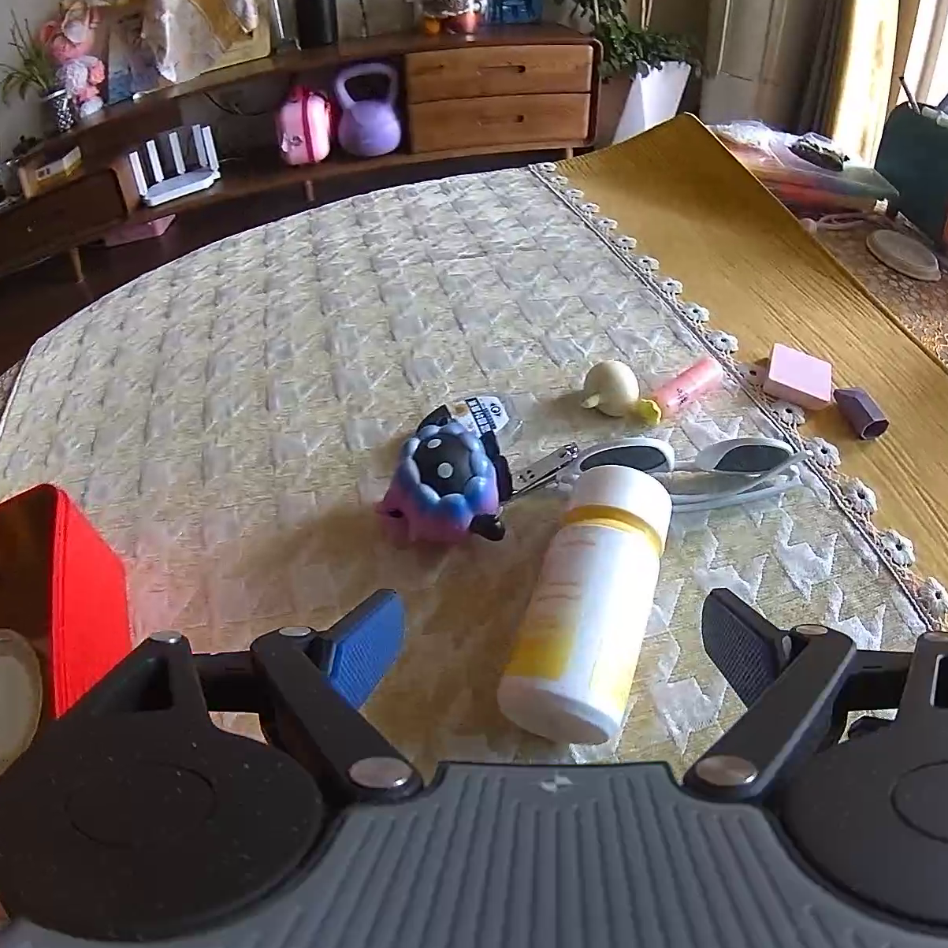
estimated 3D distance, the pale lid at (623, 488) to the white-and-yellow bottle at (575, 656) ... 7 centimeters
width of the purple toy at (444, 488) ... 4 centimeters
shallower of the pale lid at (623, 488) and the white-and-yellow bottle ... The white-and-yellow bottle
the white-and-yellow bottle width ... 4 centimeters
